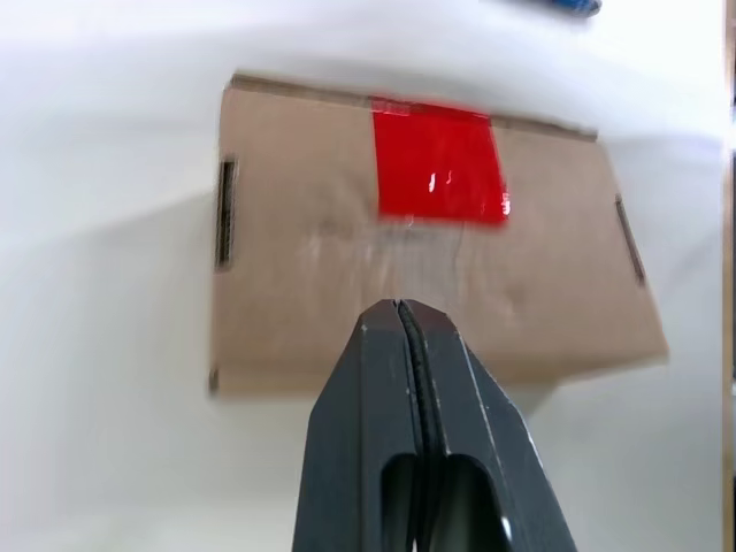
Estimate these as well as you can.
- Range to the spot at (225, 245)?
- 11 centimetres
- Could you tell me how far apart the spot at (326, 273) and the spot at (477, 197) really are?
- 5 centimetres
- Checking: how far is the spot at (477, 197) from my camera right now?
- 13 centimetres
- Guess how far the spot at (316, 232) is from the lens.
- 11 centimetres
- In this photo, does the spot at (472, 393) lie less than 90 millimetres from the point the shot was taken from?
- yep
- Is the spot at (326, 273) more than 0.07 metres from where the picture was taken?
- yep
